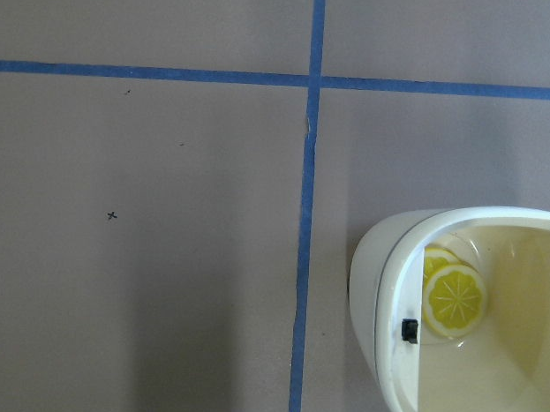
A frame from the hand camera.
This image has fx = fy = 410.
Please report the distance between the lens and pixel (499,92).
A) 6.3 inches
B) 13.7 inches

B

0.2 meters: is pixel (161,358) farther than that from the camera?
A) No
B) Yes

B

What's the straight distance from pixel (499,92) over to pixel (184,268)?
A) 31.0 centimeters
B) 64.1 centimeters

A

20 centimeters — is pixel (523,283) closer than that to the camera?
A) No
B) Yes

A

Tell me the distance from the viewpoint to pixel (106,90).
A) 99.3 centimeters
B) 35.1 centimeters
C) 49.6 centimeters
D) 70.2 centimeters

B

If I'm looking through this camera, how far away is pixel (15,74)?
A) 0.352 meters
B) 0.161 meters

A

